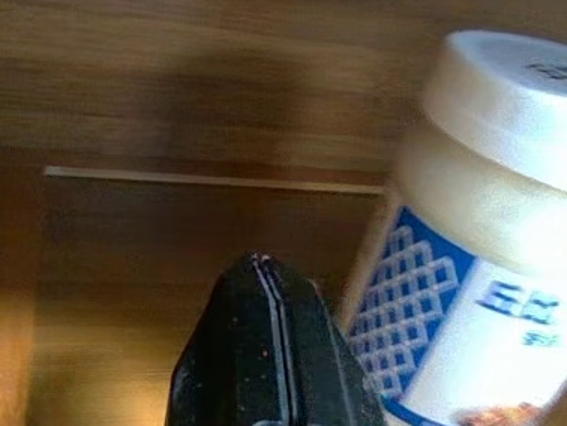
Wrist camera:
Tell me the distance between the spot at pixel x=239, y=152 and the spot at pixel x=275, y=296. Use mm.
It comes to 187 mm.
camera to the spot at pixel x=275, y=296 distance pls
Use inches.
Looks like 3.4 in.
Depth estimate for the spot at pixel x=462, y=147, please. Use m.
Roughly 0.121 m.
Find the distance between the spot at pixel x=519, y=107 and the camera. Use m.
It's 0.112 m away.
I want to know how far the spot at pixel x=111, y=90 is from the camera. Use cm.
Depth: 23.3 cm.
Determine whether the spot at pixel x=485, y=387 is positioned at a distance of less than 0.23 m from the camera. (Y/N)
Y
